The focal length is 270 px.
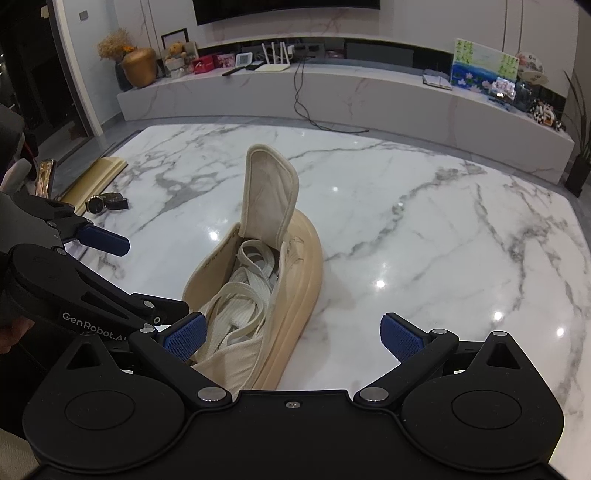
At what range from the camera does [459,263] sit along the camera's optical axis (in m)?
0.309

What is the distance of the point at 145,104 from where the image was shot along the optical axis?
187.8 cm

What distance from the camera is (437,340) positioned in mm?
81

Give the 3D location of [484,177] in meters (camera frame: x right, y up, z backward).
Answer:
(0.365, 0.138, -0.425)

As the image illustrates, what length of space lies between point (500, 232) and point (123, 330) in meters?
0.460

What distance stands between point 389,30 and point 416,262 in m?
1.505

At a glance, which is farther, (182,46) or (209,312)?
(182,46)

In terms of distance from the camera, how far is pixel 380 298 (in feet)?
0.960

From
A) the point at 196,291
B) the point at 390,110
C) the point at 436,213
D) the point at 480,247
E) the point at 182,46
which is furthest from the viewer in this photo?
the point at 182,46

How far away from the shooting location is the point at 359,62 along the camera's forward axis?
1.366m

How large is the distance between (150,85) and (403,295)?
239.6cm

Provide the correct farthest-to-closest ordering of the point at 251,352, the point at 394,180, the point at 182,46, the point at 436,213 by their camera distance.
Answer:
the point at 182,46
the point at 394,180
the point at 436,213
the point at 251,352

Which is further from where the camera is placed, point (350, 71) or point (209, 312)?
point (350, 71)

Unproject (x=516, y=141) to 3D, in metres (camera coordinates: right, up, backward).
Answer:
(1.161, 0.562, -1.006)

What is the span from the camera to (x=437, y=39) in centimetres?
102.4

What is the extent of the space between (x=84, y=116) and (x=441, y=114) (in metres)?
2.943

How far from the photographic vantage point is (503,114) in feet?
3.134

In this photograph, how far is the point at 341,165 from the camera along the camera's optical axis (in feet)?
1.522

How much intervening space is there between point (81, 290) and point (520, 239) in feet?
1.655

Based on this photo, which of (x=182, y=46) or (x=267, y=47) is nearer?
(x=267, y=47)

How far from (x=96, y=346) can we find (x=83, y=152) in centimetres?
275.9

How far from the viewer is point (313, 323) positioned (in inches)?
11.08

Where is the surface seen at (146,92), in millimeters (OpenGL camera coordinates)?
(-1221, 1293, -1775)
